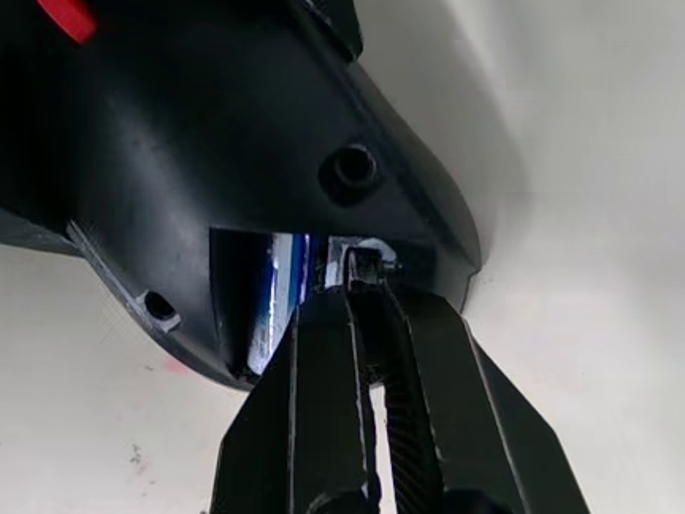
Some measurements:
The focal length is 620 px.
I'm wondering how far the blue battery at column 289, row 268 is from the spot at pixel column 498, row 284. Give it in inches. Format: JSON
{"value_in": 1.6}

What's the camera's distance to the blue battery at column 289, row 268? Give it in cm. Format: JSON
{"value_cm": 11.0}

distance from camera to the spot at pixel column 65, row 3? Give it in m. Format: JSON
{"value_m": 0.097}

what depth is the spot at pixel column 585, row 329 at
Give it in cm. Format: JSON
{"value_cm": 12.1}

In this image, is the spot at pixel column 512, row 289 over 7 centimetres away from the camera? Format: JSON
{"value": true}

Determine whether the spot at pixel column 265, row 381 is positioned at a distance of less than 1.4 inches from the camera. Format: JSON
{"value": false}

